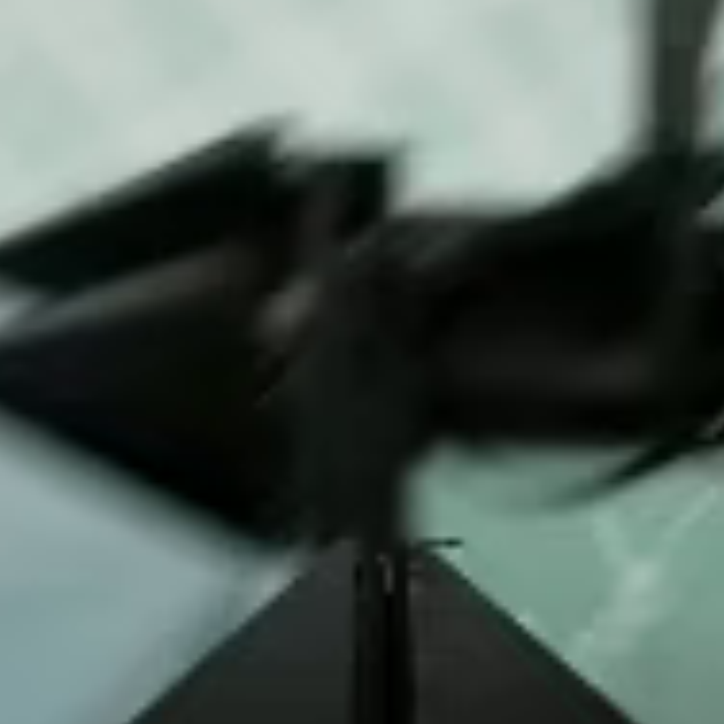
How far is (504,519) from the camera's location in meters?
0.686

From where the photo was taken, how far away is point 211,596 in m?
0.605

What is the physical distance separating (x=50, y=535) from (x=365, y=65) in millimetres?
262

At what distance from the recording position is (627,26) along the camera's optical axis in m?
0.858

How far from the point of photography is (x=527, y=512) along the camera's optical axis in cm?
69.3

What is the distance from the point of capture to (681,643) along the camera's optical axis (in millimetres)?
706

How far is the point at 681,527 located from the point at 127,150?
0.263 meters

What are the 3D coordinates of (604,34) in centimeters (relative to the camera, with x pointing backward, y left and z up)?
(-84.6, -11.1, 15.1)

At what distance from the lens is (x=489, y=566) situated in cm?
67.2

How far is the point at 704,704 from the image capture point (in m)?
0.699

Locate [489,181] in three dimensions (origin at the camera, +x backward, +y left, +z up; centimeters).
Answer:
(-76.1, -5.2, 7.5)

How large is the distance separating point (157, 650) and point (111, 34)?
0.772ft

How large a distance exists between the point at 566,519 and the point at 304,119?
0.184 meters

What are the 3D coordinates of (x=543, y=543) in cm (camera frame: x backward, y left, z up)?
(-69.1, -6.8, -6.8)

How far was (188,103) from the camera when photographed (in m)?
0.690

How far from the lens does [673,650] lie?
70.3 centimetres
